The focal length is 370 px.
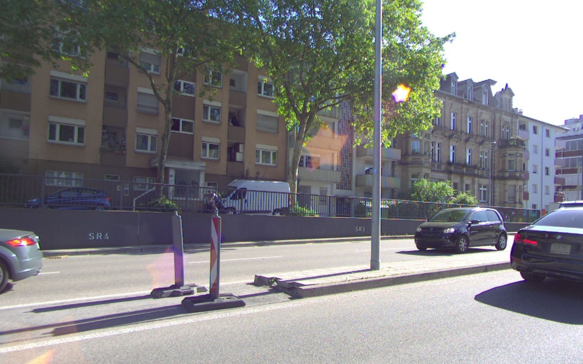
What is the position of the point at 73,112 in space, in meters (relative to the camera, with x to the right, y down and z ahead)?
(-14.09, -4.33, 23.43)

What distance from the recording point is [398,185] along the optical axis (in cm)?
4035

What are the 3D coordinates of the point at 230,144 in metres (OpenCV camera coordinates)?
(-5.19, -3.01, 31.58)

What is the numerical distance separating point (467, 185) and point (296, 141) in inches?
1210

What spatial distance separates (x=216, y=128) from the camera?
2914 centimetres

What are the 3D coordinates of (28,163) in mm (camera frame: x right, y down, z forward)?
(-16094, -1123, 21889)

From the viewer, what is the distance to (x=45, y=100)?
2259cm

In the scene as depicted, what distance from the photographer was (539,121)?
192 feet

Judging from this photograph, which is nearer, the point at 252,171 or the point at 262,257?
the point at 262,257

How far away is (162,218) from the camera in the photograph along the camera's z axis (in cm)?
1328

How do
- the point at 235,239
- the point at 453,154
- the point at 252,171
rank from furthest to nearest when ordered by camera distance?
the point at 453,154, the point at 252,171, the point at 235,239

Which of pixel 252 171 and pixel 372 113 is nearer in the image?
pixel 372 113

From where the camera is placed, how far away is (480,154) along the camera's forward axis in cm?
5029

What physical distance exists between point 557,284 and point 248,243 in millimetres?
9949

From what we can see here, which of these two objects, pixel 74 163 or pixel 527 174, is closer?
pixel 74 163

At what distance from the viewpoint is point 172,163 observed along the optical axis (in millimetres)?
24979

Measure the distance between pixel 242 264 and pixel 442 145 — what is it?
41.3 metres

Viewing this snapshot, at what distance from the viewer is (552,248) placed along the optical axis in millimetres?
6181

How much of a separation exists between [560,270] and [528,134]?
5953 cm

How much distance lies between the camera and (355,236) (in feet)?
59.3

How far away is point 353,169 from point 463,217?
22.2 metres

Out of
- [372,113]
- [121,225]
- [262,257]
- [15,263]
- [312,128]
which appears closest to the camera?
[15,263]

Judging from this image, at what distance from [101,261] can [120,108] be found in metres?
18.4
